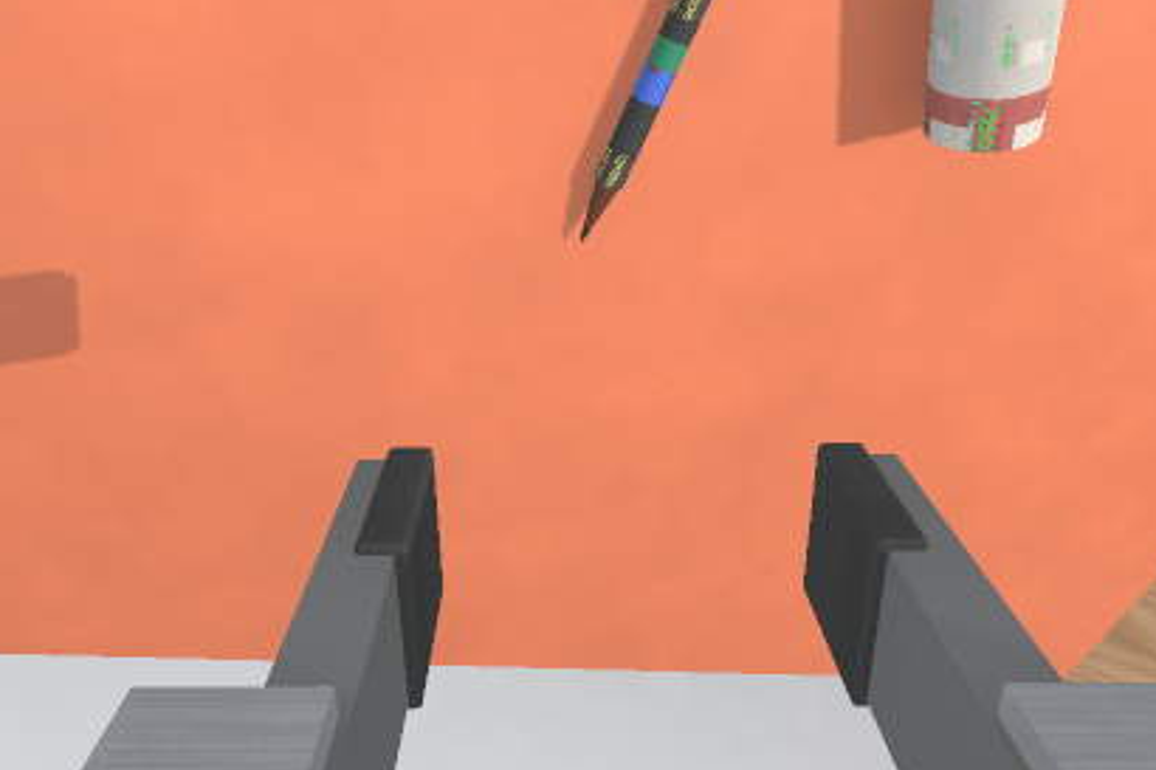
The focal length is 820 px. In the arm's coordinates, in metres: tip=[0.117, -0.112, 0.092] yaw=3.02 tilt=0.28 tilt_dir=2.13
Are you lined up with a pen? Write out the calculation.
Pen: pixel (686, 15)
Where the gripper would land: (500, 149)
Gap right in the picture: about 0.053 m
Gap up in the picture: about 0.040 m
Picture right, in the arm's axes = (cos(yaw), sin(yaw)) = (cos(3.02), sin(3.02)) = (-0.993, 0.121)
Picture up, in the arm's axes = (-sin(yaw), cos(yaw)) = (-0.121, -0.993)
Move = gap right * picture right + gap up * picture up = 0.053 * (-0.993, 0.121) + 0.040 * (-0.121, -0.993) = (-0.057, -0.033) m
Goal = tip + move = (0.117, -0.112) + (-0.057, -0.033) = (0.060, -0.145) m
Length of the move = sqrt((-0.057)^2 + (-0.033)^2) = 0.066 m
Lined up (within 0.02 m)? 0.066 >= 0.02, so no
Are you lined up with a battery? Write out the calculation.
Battery: pixel (996, 26)
Where the gripper would land: (500, 149)
Gap right in the picture: about 0.134 m
Gap up in the picture: about 0.036 m
Picture right, in the arm's axes = (cos(yaw), sin(yaw)) = (cos(3.02), sin(3.02)) = (-0.993, 0.121)
Picture up, in the arm's axes = (-sin(yaw), cos(yaw)) = (-0.121, -0.993)
Move = gap right * picture right + gap up * picture up = 0.134 * (-0.993, 0.121) + 0.036 * (-0.121, -0.993) = (-0.137, -0.020) m
Goal = tip + move = (0.117, -0.112) + (-0.137, -0.020) = (-0.020, -0.132) m
Length of the move = sqrt((-0.137)^2 + (-0.020)^2) = 0.138 m
Lined up (within 0.02 m)? 0.138 >= 0.02, so no
